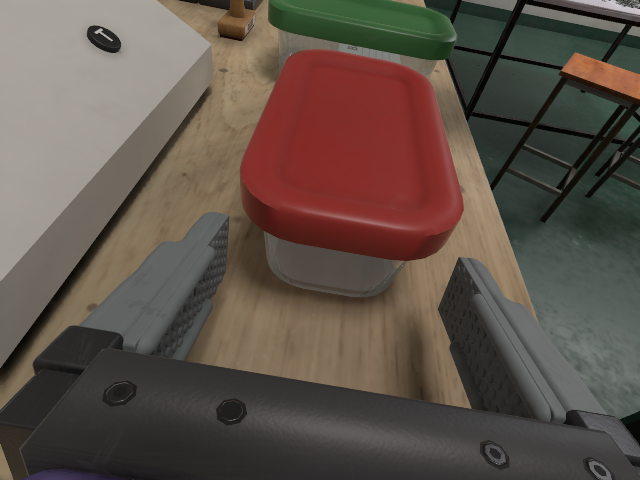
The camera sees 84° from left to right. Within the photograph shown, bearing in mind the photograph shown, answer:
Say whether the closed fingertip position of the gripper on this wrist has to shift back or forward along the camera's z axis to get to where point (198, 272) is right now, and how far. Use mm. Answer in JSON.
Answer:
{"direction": "back", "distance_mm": 45}

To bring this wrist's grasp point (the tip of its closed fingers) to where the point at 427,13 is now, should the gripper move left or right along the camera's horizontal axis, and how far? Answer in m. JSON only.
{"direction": "right", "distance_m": 0.098}

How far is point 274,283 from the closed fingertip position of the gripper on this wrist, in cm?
5.2

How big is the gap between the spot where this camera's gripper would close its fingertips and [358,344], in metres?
0.048

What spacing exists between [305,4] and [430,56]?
122mm

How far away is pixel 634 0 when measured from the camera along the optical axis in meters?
1.925

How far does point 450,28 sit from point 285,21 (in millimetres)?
149

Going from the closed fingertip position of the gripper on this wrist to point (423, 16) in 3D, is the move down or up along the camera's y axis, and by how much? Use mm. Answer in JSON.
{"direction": "up", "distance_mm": 230}

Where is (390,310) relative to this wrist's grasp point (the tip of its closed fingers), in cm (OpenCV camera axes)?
(3.0, 2.7, 3.8)

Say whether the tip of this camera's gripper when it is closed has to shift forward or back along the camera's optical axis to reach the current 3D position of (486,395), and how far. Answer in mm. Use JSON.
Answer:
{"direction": "back", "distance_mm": 43}

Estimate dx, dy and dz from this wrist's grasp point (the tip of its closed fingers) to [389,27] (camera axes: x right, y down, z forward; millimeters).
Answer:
(50, -188, 147)

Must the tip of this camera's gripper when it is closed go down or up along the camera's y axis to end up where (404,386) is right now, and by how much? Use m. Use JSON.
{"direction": "down", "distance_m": 0.057}

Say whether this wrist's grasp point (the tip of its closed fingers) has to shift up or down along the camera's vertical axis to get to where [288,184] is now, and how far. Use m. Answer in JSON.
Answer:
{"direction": "up", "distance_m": 0.033}

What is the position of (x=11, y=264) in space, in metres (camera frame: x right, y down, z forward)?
(-0.114, 0.009, 0.132)

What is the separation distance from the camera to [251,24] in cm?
42.5

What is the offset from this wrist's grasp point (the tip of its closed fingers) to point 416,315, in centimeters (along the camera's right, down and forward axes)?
(4.4, 3.0, 3.8)

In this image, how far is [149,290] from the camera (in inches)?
3.69

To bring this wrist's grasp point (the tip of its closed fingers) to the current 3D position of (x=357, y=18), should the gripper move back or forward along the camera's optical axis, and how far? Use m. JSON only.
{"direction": "forward", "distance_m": 0.164}

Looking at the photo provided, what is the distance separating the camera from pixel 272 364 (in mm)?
162

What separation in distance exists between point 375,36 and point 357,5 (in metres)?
0.072
